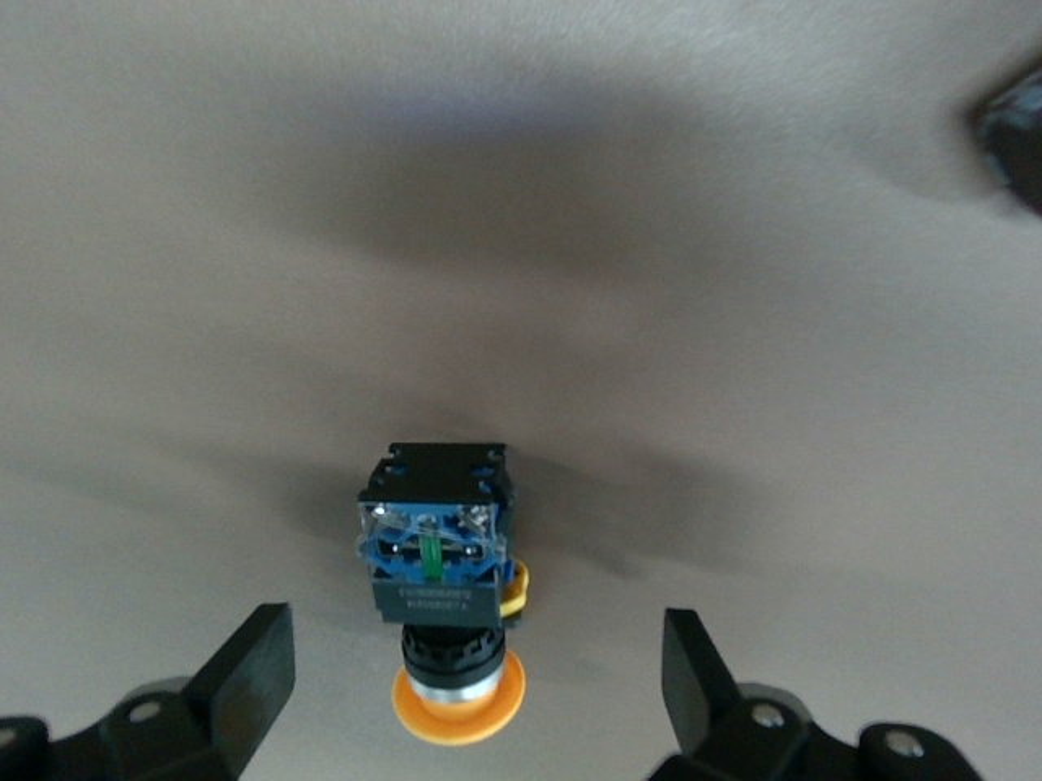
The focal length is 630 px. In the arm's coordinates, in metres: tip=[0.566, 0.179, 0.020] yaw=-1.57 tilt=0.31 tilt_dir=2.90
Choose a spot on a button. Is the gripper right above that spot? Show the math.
Button: at (443, 610)
Spot straight below the gripper: (483, 622)
Offset right in the image: about -0.010 m
Offset up in the image: about 0.005 m
Image right, in the arm's axes = (cos(yaw), sin(yaw)) = (cos(-1.57), sin(-1.57)) = (0.001, -1.000)
Image up, in the arm's axes = (-sin(yaw), cos(yaw)) = (1.000, 0.001)
Move = offset right * image right + offset up * image up = -0.010 * (0.001, -1.000) + 0.005 * (1.000, 0.001) = (0.005, 0.010) m
Target = tip + move = (0.566, 0.179) + (0.005, 0.010) = (0.571, 0.189) m
Length of the move = sqrt(0.005^2 + 0.010^2) = 0.011 m
Lined up (within 0.02 m)? 0.011 < 0.02, so yes
